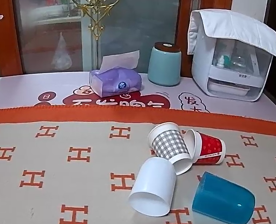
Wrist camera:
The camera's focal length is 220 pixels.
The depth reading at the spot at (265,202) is 38.4 cm.
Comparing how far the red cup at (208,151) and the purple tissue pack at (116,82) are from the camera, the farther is the purple tissue pack.
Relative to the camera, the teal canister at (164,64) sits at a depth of 73.1 cm.
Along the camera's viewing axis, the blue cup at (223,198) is 32.3 cm out.
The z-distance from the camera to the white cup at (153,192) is 31.2 cm.
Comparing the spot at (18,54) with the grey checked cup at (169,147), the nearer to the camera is the grey checked cup at (169,147).
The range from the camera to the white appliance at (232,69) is 69.1 cm.
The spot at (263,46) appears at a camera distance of 63.2 cm.
